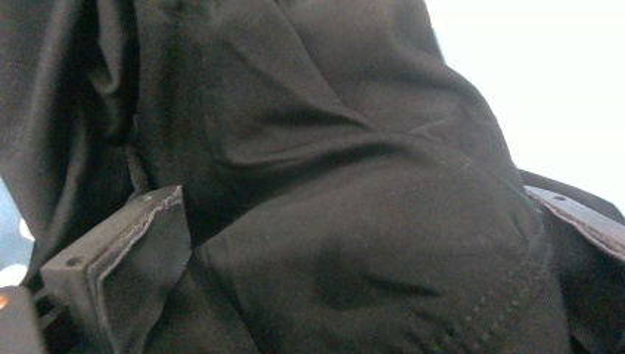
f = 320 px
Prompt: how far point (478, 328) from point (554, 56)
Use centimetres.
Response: 14.4cm

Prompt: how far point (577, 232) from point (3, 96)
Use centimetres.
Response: 21.5cm

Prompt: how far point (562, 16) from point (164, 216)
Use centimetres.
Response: 19.7cm

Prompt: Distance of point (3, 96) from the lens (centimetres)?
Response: 14.3cm

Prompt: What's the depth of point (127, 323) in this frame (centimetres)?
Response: 6.3cm

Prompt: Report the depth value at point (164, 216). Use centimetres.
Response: 8.0cm

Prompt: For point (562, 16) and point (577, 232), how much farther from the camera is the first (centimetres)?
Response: 8.7cm

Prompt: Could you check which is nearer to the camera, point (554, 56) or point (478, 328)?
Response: Point (478, 328)

